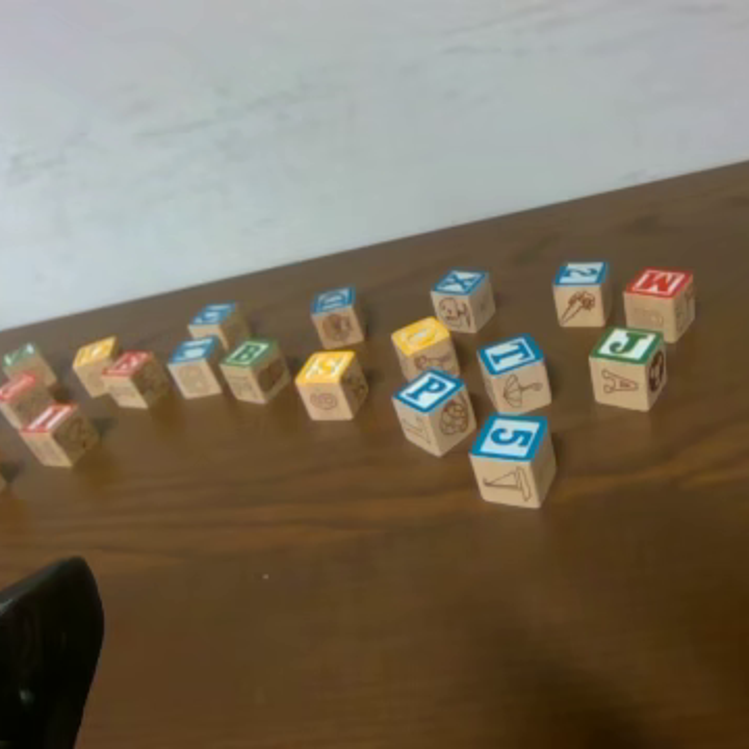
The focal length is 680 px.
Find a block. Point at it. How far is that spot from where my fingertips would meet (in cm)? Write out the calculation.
Where the fingertips would meet: at (426, 618), depth ≈ 9.5 cm
Block: at (510, 450), depth ≈ 30.4 cm
Forward = object depth - fingertip depth = 30.4 - 9.5 = 20.9 cm
Right of the fingertips ≈ 3.7 cm
Down from the fingertips ≈ 0.1 cm
Total distance = √(forward² + right² + down²) = √(20.9² + 3.7² + 0.1²) = 21.2 cm
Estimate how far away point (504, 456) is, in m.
0.302
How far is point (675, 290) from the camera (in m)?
0.377
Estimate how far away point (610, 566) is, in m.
0.276
